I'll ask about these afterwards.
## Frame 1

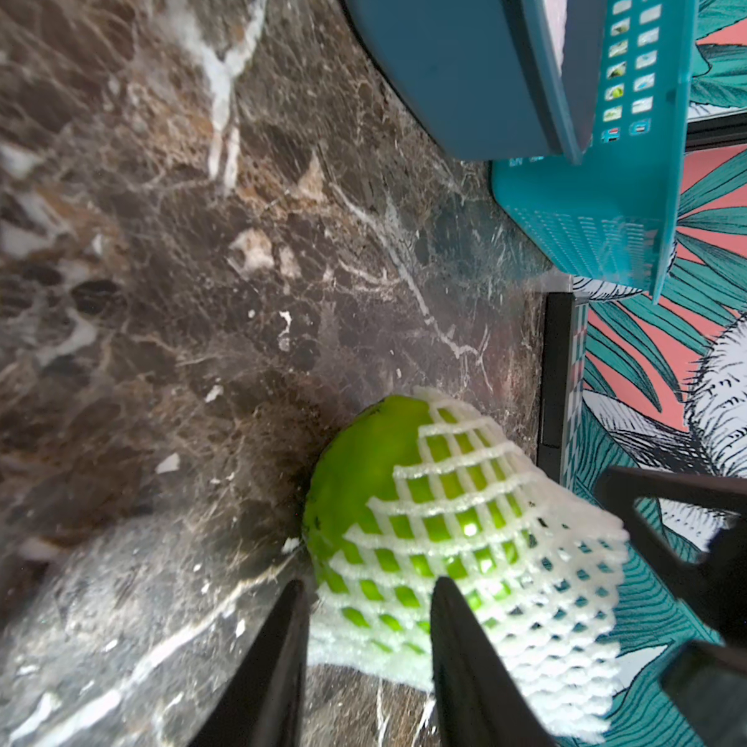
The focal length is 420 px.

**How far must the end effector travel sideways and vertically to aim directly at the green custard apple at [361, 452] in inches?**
0.1 left; 0.3 up

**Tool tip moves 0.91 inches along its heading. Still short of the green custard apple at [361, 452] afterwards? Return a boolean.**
True

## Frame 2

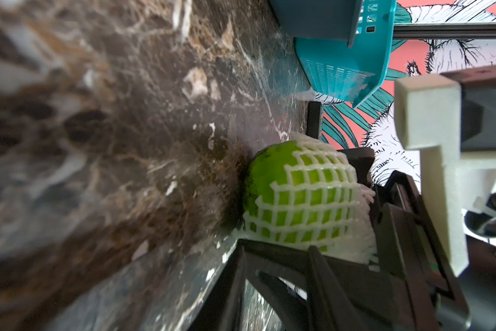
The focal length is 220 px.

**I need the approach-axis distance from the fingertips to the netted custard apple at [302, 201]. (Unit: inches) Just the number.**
1.2

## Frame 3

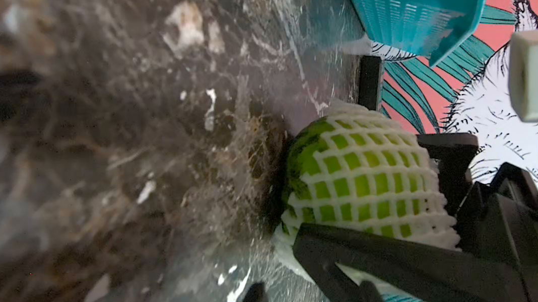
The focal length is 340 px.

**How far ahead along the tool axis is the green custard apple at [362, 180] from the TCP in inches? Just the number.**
2.2

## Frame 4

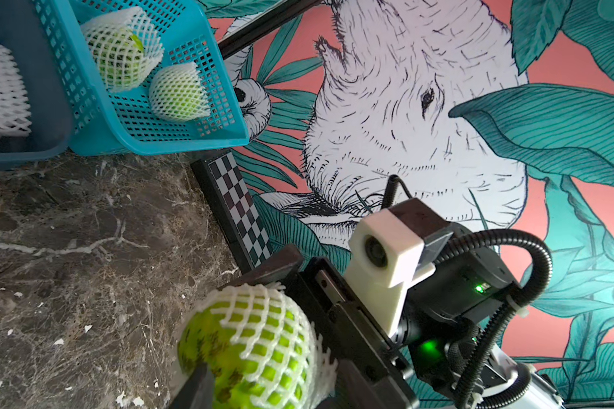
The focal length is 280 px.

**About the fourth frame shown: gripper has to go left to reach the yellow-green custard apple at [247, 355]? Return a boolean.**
True

